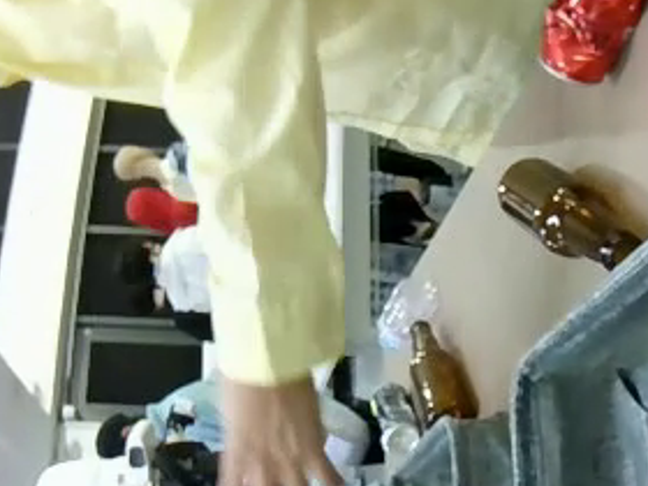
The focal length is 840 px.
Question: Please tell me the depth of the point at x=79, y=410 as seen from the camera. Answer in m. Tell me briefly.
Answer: The point at x=79, y=410 sits 5.77 meters from the camera.

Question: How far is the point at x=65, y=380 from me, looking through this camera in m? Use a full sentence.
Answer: Along the camera's viewing axis, the point at x=65, y=380 is 5.54 meters out.

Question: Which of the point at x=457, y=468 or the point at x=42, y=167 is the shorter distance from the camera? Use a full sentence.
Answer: Between the point at x=42, y=167 and the point at x=457, y=468, the nearer to the camera turns out to be the point at x=457, y=468.

